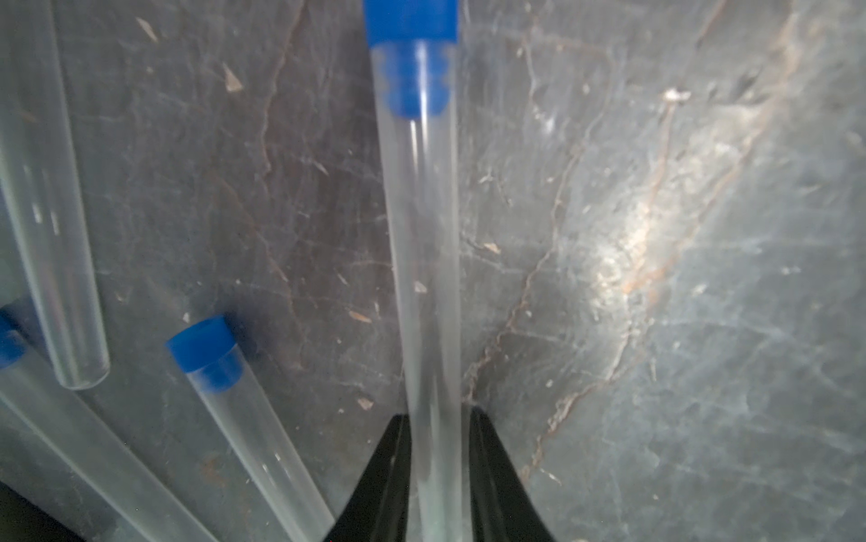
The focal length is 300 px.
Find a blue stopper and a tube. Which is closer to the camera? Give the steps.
Blue stopper: pixel (200, 347), depth ≈ 9.4 cm
Tube: pixel (133, 497), depth ≈ 14.3 cm
Depths: 9.4 < 14.3
Answer: blue stopper
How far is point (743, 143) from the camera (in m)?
0.06
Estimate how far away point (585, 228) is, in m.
0.07
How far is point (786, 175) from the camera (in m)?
0.06
